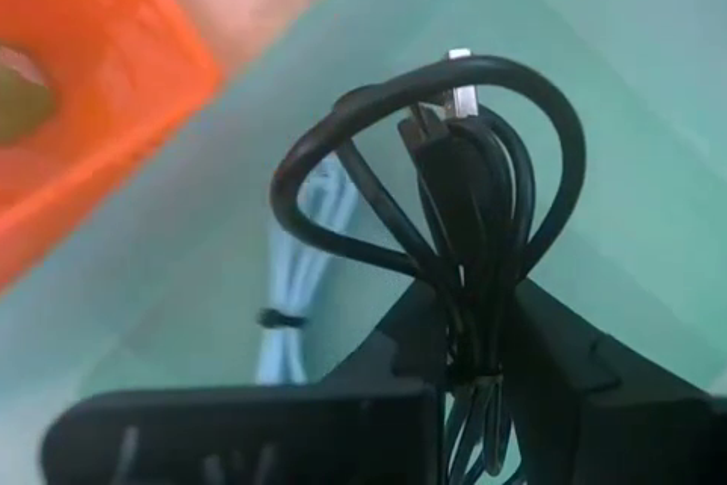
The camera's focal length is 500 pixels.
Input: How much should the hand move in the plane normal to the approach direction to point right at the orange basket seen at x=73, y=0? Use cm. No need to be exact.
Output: 15cm to the left, then 7cm up.
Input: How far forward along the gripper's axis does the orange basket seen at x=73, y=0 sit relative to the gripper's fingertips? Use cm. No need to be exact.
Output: 11cm.
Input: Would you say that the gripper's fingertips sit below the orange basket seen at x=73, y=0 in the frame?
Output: Yes.
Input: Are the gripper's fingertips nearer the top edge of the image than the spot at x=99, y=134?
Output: No.
